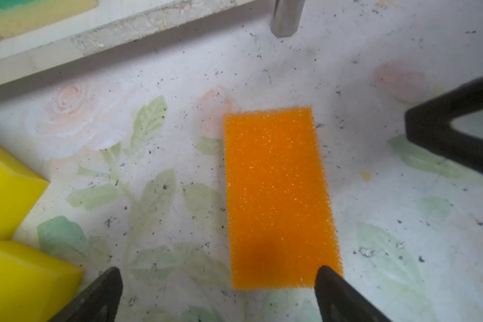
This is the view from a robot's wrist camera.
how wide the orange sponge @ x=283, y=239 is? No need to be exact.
Maybe 7 centimeters.
